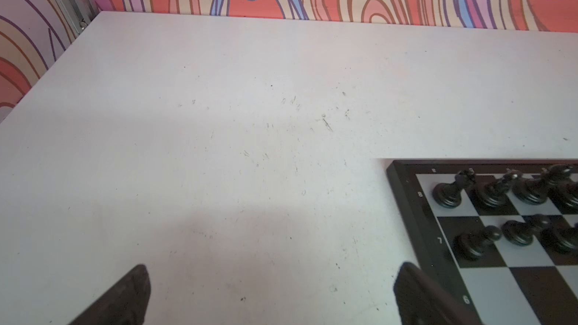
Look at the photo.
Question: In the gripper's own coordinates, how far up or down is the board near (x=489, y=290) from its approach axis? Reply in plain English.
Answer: The up/down offset of the board near (x=489, y=290) from the tool axis, in the gripper's own frame, is 5 centimetres down.

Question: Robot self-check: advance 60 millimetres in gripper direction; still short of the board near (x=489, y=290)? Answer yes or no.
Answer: No.

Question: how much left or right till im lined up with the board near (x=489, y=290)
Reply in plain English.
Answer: The left/right displacement of the board near (x=489, y=290) relative to the tool tip is 13 centimetres right.

